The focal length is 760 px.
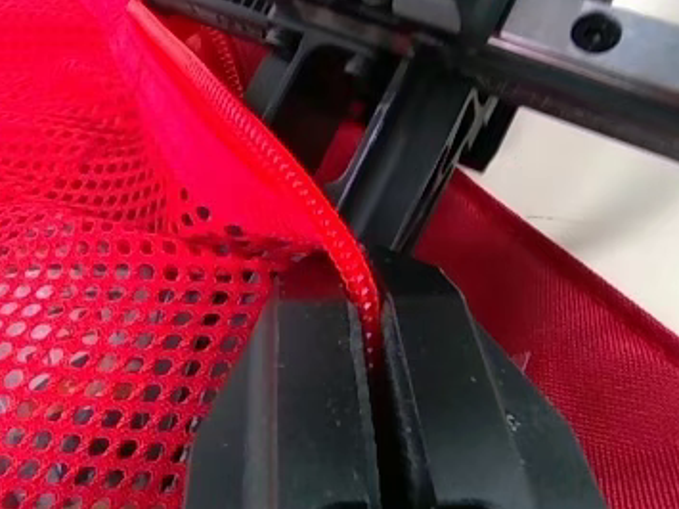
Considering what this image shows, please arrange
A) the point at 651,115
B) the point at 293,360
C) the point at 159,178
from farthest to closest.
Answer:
the point at 159,178
the point at 651,115
the point at 293,360

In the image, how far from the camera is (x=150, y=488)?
0.10m

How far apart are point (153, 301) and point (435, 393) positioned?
0.06 m

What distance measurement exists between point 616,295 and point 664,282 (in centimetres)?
1.0

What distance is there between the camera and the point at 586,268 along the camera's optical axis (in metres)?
0.15

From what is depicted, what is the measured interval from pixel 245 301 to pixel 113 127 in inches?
2.32

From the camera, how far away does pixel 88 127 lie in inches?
5.91

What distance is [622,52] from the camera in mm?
93

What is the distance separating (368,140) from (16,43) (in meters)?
0.11

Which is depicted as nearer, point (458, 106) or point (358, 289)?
point (358, 289)

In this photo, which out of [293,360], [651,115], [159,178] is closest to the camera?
[293,360]

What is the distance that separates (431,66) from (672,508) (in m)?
0.08

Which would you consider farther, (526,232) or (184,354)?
(526,232)

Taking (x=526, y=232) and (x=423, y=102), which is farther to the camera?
(x=526, y=232)

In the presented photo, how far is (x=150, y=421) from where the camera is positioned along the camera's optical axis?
102 millimetres

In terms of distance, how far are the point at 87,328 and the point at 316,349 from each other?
0.06 meters

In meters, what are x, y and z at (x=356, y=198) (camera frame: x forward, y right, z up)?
(0.112, 0.002, 0.008)

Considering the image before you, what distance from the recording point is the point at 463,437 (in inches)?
2.46

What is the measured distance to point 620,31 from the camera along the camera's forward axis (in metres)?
0.09

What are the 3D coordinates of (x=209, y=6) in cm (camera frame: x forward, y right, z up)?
(12.5, -2.2, 4.2)

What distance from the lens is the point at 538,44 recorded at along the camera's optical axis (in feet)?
0.32

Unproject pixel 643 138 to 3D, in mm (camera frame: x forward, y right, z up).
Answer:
(102, 40, 15)

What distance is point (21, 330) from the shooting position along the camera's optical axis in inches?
4.50
